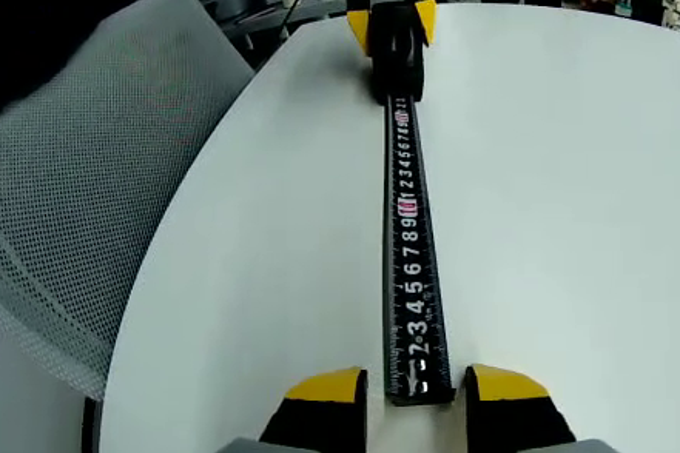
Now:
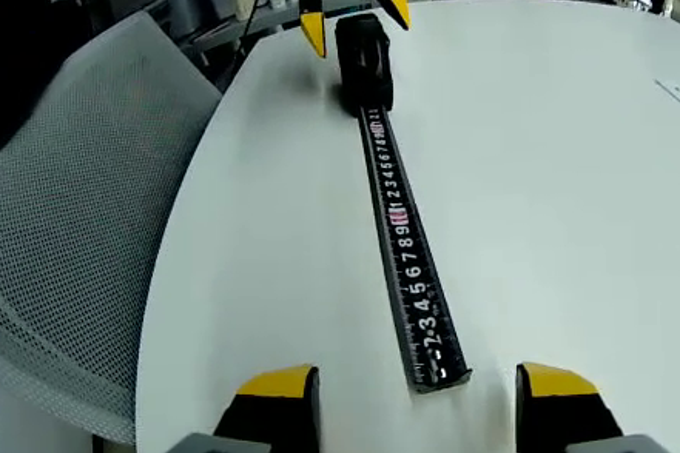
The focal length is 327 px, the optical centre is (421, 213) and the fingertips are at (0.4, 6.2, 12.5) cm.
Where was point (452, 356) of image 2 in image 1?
[438, 369]
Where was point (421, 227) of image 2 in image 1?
[430, 221]
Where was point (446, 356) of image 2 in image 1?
[431, 368]
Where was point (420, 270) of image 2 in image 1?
[420, 268]
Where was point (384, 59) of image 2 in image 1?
[417, 47]
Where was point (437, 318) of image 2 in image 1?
[428, 323]
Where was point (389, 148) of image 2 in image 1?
[410, 138]
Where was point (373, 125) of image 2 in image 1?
[399, 113]
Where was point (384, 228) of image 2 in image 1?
[389, 218]
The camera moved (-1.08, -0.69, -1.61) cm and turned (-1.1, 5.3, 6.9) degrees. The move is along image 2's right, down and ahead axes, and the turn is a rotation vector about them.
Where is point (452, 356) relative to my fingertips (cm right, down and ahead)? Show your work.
In image 1: (438, 369)
Lens distortion: small
With the camera's turn undone = (438, 369) rotated by (1.1, -5.3, -6.9) degrees = (426, 360)
Parallax in x = 426 − 452 = -26 px
Pixels from centre = 426 − 421 = 5 px
Depth = (focal length × move right − pixels from centre × move ahead) ÷ parallax = (327 × (-1.08) − 5 × (-1.61)) ÷ (-26) = (-353.16 − (-8.05)) ÷ (-26) = -345.11 ÷ (-26) = 13.3 cm
Right of the camera ≈ 1.4 cm
Down from the camera ≈ 6.3 cm
From the fingertips = (right, down, depth) − fingertips = (1.4, 6.3, 13.3) − (0.4, 6.2, 12.5) = (1.0, 0.1, 0.8) cm
Between the fingers? maybe
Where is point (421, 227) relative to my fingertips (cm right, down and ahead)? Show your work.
In image 1: (430, 221)
Lens distortion: small
With the camera's turn undone = (430, 221) rotated by (1.1, -5.3, -6.9) degrees = (400, 215)
Parallax in x = 400 − 421 = -21 px
Pixels from centre = 400 − 421 = -21 px
Depth = (focal length × move right − pixels from centre × move ahead) ÷ parallax = (327 × (-1.08) − (-21) × (-1.61)) ÷ (-21) = (-353.16 − 33.81) ÷ (-21) = -386.97 ÷ (-21) = 18.4 cm
Right of the camera = (x − centre x) × depth ÷ focal length = (421 − 421) × 18.4 ÷ 327 = 0.0 cm
Down from the camera = (y − centre y) × depth ÷ focal length = (227 − 213) × 18.4 ÷ 327 = 0.8 cm
From the fingertips = (right, down, depth) − fingertips = (0.0, 0.8, 18.4) − (0.4, 6.2, 12.5) = (-0.4, -5.4, 5.9) cm
Between the fingers? no
